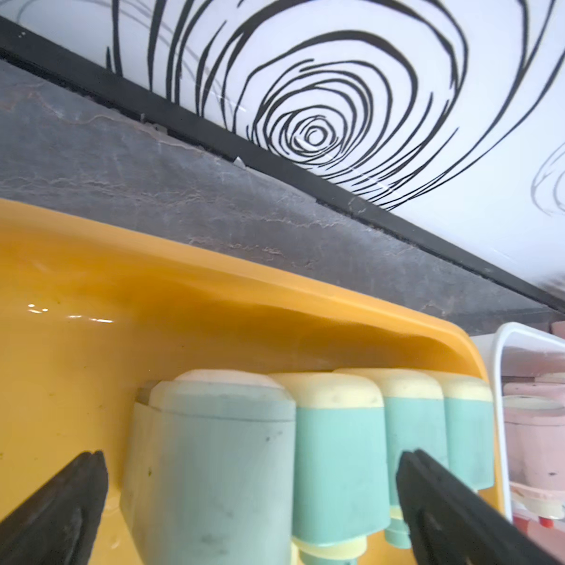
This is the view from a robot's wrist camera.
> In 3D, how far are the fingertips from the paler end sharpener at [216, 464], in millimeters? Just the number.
14
